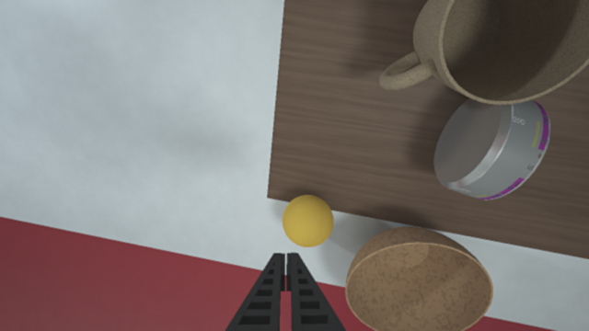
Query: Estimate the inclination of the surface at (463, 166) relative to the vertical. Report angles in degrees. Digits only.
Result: 0
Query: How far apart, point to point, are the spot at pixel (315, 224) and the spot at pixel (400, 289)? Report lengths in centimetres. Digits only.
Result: 15
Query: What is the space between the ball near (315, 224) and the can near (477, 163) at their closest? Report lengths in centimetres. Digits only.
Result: 11
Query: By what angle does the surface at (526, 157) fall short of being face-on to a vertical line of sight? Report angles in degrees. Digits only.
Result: 12
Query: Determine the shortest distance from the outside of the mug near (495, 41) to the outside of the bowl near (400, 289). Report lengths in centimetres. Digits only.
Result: 13
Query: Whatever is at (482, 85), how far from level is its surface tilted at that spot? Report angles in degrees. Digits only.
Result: 86
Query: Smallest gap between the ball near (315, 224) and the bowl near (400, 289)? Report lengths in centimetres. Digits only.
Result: 3
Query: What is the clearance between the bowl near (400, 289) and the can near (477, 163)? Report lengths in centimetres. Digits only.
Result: 5
